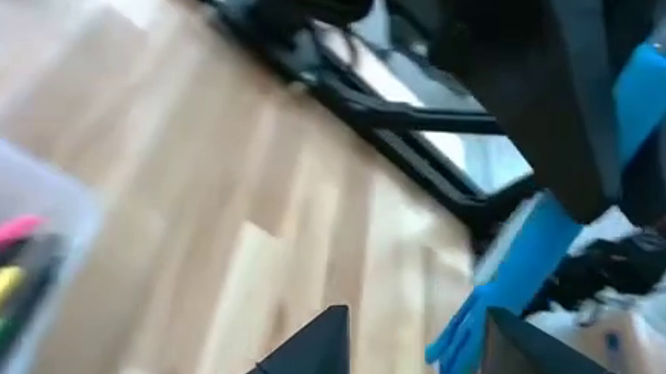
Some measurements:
Query: A mislabeled point sits on the pink pen at (20, 226) although it was supposed to mark the blue pen at (653, 83). Is the mistake an offset to the left or right?
A: right
B: left
Result: B
Query: If the yellow pencil at (3, 280) tows the blue pen at (653, 83) behind it, which way is the pair heading in the image, right or left?
A: left
B: right
Result: A
Query: Which side of the yellow pencil at (3, 280) is its near side to the gripper, left or right, as the camera sees it?
A: left
B: right
Result: B
Query: To centre the pink pen at (20, 226) in the shot, which way should the camera pan, left or right?
A: left
B: right
Result: A
Query: In a depth map coloured red for near and blue for far, would the blue pen at (653, 83) be redder than the yellow pencil at (3, 280)?
A: no
B: yes
Result: B
